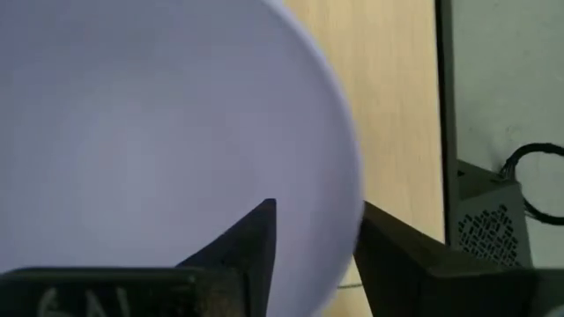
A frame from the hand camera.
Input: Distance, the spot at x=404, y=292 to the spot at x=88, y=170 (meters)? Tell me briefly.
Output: About 0.162 m, straight-line.
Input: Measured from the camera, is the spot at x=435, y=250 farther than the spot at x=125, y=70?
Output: No
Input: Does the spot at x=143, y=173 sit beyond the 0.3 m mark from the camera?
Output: No
